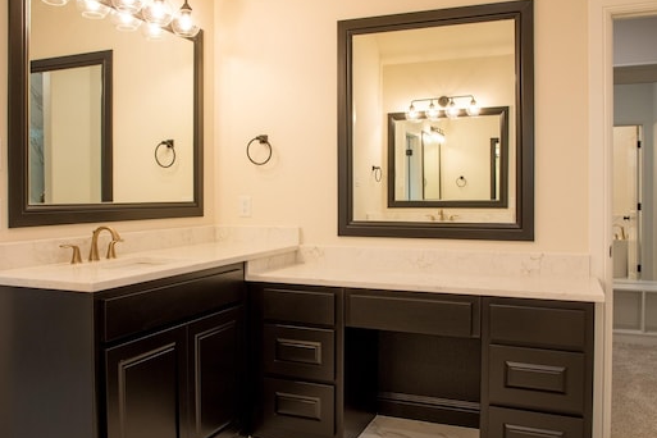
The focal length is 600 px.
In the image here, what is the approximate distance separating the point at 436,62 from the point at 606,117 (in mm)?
839

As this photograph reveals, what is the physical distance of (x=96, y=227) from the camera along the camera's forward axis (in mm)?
2583

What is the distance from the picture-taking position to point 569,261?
9.31 feet

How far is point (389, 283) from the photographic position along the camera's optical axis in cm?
260

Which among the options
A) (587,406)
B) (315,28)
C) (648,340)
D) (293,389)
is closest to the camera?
(587,406)

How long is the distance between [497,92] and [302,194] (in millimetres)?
1136

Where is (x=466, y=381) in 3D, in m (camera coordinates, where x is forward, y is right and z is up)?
(3.09, 0.71, -0.84)

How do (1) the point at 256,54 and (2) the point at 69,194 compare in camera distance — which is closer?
(2) the point at 69,194

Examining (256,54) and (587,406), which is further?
(256,54)

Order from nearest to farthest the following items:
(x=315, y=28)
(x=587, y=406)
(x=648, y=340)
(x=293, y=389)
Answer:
(x=587, y=406), (x=293, y=389), (x=315, y=28), (x=648, y=340)

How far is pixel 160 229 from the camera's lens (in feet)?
9.88

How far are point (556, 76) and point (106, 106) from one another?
6.82ft

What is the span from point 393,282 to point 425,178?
71 centimetres

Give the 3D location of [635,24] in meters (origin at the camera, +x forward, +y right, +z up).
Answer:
(4.67, 2.33, 1.47)

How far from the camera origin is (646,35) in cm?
468

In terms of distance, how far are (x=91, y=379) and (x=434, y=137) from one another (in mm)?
1995

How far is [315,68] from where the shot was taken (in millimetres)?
3293

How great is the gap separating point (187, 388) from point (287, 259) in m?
1.05

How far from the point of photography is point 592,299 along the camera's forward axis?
231 cm

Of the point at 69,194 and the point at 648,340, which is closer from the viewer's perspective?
the point at 69,194

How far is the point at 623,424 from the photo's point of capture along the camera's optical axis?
121 inches

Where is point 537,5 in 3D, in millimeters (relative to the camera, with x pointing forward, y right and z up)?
(2890, 982, 1004)

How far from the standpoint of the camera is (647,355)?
14.5ft
